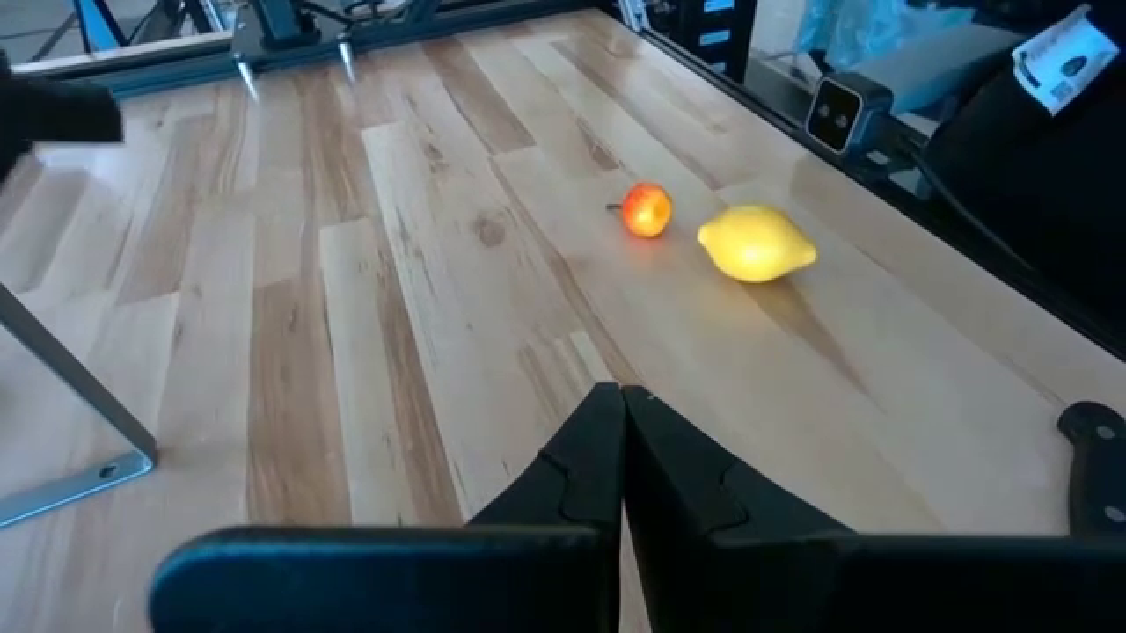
Am I right that the yellow lemon is wider than 2.4 in? Yes or no?

No.

I'm curious how wide the small orange fruit seen at (646, 204) is.

1.2 in.

Measure the yellow lemon seen at (757, 245) to the small orange fruit seen at (646, 204), straight line.

3.0 in.

